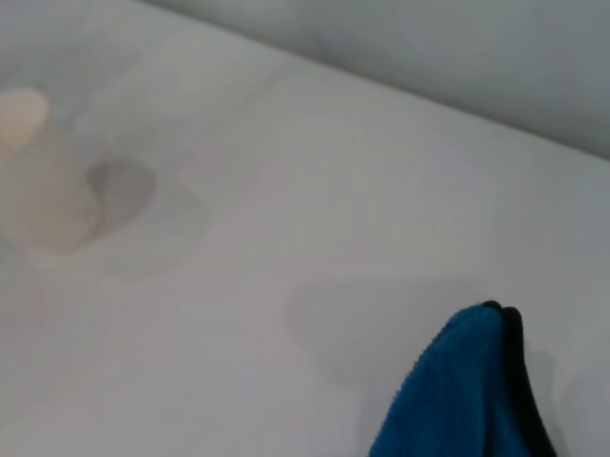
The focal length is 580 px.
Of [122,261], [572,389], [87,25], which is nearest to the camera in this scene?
[572,389]

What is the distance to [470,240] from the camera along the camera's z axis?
0.34 m

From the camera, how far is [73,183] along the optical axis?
1.185 feet

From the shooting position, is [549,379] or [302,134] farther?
[302,134]

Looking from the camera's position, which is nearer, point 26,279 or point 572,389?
point 572,389

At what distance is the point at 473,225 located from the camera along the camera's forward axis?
1.122ft

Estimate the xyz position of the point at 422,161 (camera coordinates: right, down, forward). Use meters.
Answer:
(0.078, -0.044, 0.382)

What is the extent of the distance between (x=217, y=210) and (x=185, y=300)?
0.07 metres

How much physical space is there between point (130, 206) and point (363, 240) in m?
0.17

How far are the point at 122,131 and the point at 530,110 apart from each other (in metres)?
0.30

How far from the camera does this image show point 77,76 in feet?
1.70

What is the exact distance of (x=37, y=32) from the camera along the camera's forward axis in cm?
58.0

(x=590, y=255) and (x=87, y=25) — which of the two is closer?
(x=590, y=255)

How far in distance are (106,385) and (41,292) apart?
0.09m

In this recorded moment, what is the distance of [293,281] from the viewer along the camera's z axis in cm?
34.1

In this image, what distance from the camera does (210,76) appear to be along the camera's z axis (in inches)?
19.01

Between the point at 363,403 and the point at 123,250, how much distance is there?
18.7 centimetres

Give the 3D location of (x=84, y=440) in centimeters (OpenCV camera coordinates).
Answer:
(-11.3, 10.9, 30.2)

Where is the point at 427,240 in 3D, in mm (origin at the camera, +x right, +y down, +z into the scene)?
(72, 7, 341)

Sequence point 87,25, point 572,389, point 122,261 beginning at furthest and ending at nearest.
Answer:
point 87,25 > point 122,261 > point 572,389

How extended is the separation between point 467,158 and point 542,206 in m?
0.06

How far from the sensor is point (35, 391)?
326mm

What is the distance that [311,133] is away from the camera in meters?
0.42
